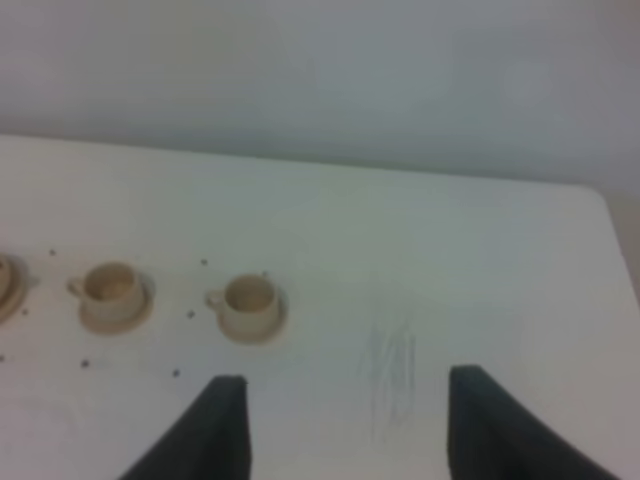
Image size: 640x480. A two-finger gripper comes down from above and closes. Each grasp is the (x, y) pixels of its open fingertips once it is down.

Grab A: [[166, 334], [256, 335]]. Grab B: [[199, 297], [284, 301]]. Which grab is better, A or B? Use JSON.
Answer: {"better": "B", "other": "finger_hits_object"}

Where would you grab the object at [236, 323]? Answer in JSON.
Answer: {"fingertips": [[207, 310], [284, 321]]}

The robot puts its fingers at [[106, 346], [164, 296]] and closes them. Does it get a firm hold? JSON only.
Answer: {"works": false, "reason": "slips"}

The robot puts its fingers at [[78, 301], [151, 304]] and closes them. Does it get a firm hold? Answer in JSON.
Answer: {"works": true}

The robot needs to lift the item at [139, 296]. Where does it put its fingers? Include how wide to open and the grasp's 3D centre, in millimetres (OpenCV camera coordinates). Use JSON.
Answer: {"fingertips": [[76, 313], [152, 286]], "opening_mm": 78, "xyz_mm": [-209, 57, 625]}

